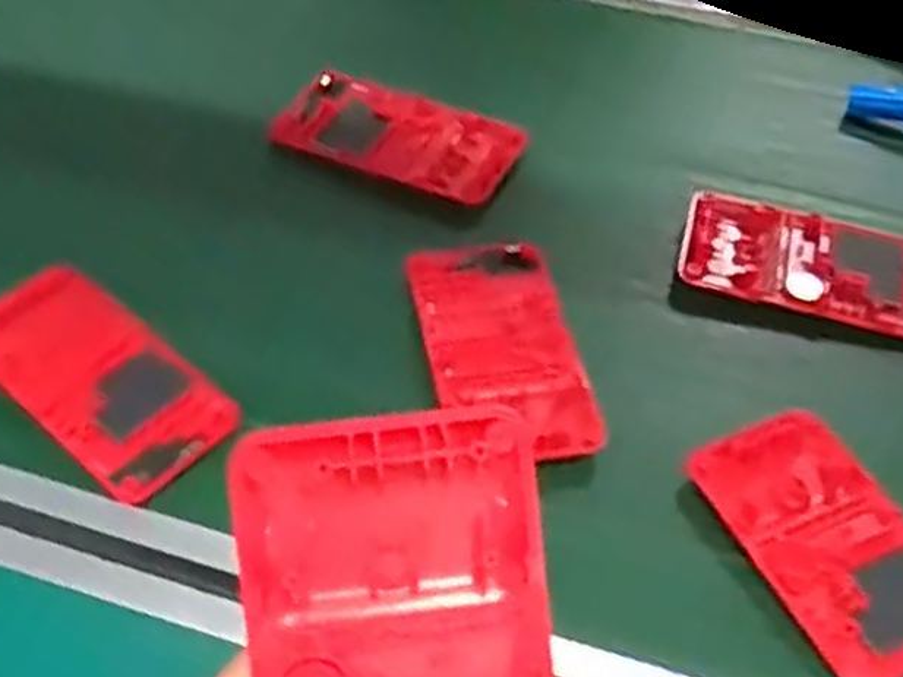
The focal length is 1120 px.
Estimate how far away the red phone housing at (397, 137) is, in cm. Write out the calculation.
Endpoints: (290, 103), (509, 172)
Physical size: about 11.7 cm
Size in the image = sqrt((509 - 290)^2 + (172 - 103)^2) = 230 px
Depth = focal length * physical size / size in the image = 1120 * 11.7 / 230 = 57.0 cm
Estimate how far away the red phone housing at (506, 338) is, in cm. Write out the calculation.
Endpoints: (470, 247), (542, 462)
Physical size: about 9.6 cm
Size in the image = sqrt((542 - 470)^2 + (462 - 247)^2) = 227 px
Depth = focal length * physical size / size in the image = 1120 * 9.6 / 227 = 47.4 cm
